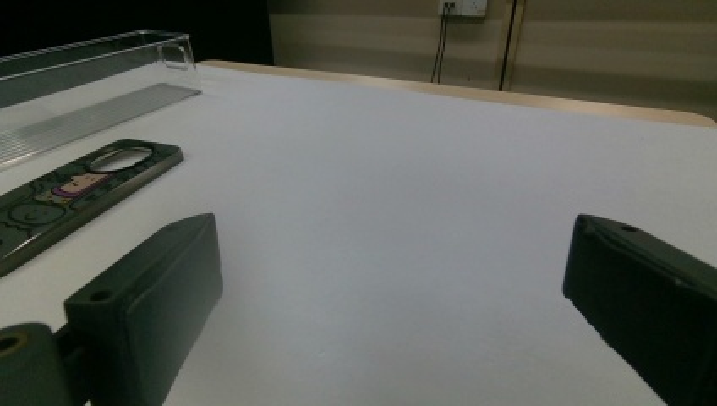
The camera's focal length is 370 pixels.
[request] How much distance separates the camera from the point at (153, 202) in metres?
[reply] Somewhere near 0.280 meters.
[request] In this picture, how far from the camera is the point at (503, 354) in metres?
[reply] The camera is 0.164 meters from the point at (503, 354).
[request] How far off is the point at (550, 379) from whoever took this picture in metres?
[reply] I'd say 0.153 meters.
[request] What is the direct line distance between the point at (318, 168) and the point at (234, 290) in metres?
[reply] Around 0.136 meters, point to point.
[request] How far does the camera sit from the point at (638, 131) in metres?
[reply] The point at (638, 131) sits about 0.337 meters away.
